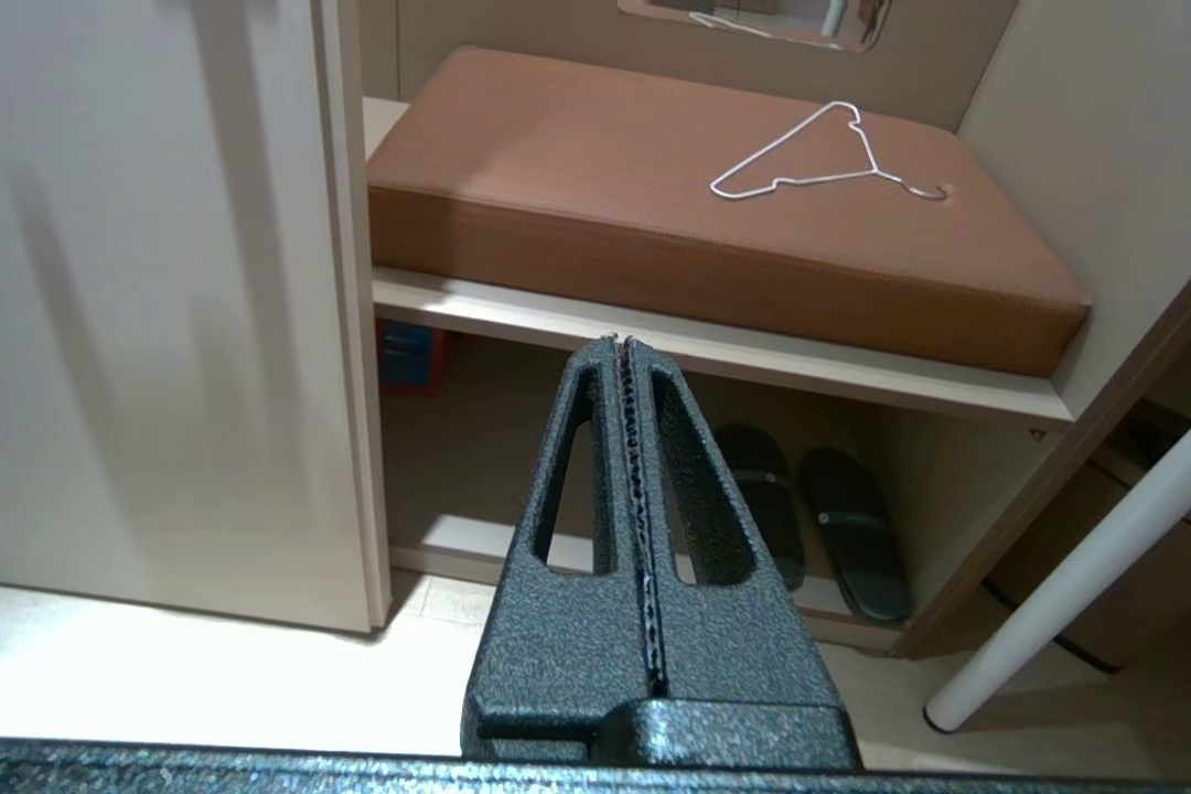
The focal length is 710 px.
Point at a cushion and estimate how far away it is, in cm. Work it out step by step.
Location: (549, 161)
Edges: (379, 147), (1060, 262)
Span in pixels = sqrt((1060 - 379)**2 + (262 - 147)**2) = 691 px
Real span ~ 65.9 cm
Distance from the camera = focal length * real span / span in pixels = 710 * 65.9 / 691 = 67.7 cm
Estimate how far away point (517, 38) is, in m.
0.952
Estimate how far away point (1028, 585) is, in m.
0.929
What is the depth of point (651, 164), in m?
0.719
